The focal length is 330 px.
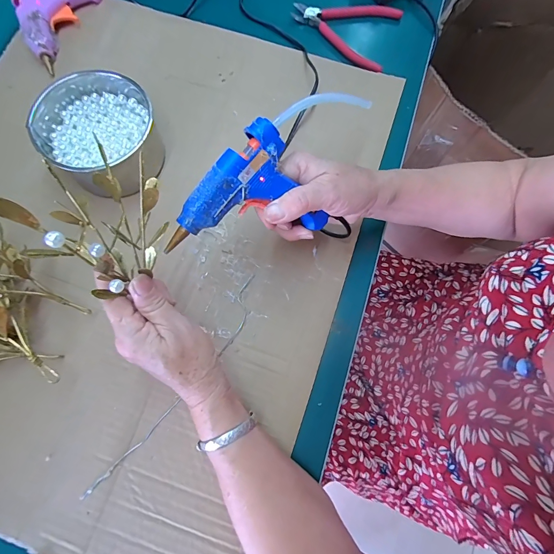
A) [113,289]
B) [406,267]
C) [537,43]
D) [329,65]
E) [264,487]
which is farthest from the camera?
[537,43]

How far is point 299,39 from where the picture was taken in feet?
1.599

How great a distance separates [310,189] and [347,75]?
0.268 meters

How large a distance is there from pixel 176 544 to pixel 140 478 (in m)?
0.065

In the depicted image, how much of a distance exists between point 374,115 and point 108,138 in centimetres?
33.0

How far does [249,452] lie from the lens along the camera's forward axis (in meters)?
0.269

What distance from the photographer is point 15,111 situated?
1.407ft

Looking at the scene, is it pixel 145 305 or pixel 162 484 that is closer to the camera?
pixel 145 305

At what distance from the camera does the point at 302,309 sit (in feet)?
1.153

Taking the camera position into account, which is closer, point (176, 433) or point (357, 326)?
point (176, 433)

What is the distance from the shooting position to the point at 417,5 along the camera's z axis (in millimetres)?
481

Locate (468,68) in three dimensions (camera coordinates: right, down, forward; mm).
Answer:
(517, -563, 884)

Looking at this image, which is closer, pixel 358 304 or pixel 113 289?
pixel 113 289

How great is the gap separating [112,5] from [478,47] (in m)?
0.843

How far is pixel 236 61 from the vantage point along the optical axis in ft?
1.436

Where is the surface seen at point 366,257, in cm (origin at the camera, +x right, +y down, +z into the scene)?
(10.2, -2.2, 37.5)

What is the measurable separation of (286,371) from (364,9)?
51.8 centimetres

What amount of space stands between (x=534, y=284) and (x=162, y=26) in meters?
0.541

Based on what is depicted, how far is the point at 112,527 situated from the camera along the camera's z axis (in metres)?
0.297

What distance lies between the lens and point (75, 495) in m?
0.298

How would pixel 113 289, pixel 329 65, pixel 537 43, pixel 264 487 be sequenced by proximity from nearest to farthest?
pixel 113 289 → pixel 264 487 → pixel 329 65 → pixel 537 43

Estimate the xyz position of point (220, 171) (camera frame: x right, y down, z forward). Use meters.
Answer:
(-0.042, -0.078, 0.241)

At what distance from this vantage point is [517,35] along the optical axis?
0.788m
